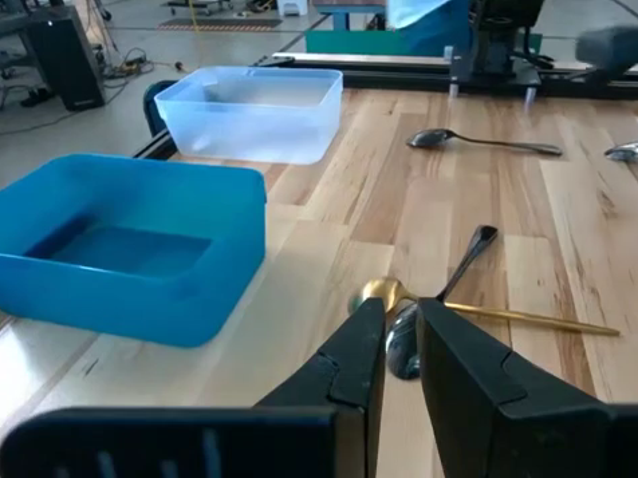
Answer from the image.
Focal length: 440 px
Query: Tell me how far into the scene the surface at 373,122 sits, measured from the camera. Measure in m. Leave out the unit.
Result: 0.559
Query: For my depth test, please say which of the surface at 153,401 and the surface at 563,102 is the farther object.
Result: surface at 563,102
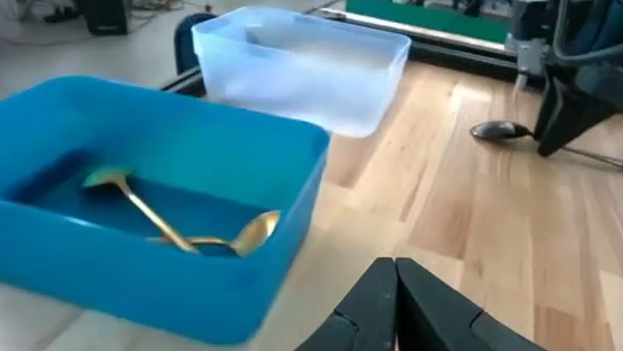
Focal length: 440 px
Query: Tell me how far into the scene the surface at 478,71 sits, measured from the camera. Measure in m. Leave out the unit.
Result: 0.573
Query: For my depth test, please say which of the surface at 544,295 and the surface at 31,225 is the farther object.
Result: surface at 544,295
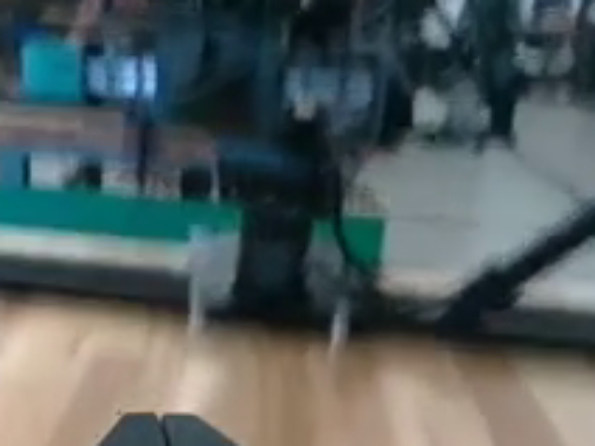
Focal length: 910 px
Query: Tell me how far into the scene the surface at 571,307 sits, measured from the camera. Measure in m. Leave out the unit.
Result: 0.792
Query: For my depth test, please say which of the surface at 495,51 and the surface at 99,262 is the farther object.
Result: surface at 495,51
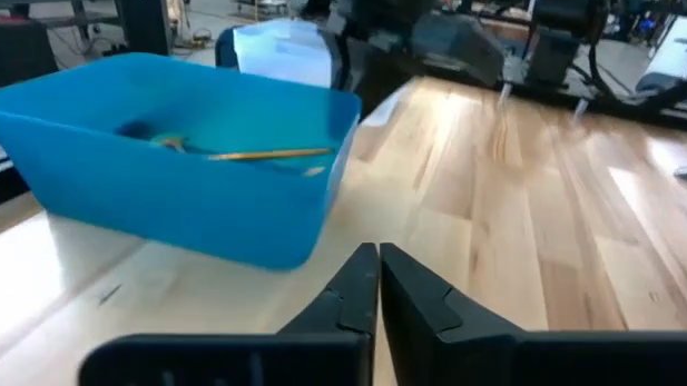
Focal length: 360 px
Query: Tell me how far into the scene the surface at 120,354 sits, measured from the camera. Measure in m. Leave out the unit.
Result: 0.034
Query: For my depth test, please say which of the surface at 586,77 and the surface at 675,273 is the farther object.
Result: surface at 586,77
